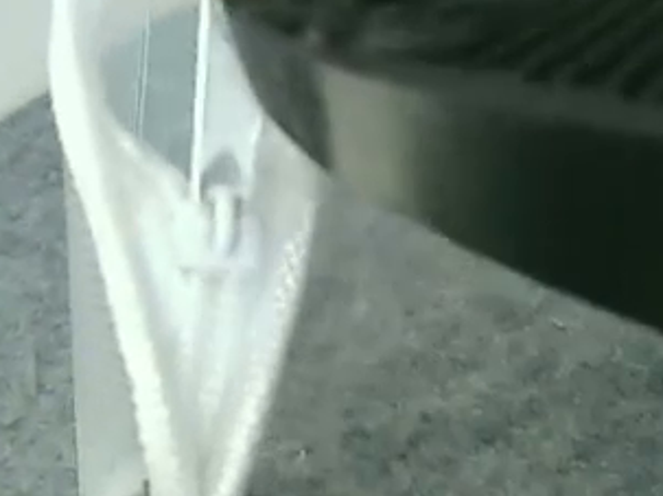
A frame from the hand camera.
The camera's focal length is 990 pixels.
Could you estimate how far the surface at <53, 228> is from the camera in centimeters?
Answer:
37.5
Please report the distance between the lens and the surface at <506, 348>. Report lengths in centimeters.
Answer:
30.5
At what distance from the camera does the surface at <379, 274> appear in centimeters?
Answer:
33.2
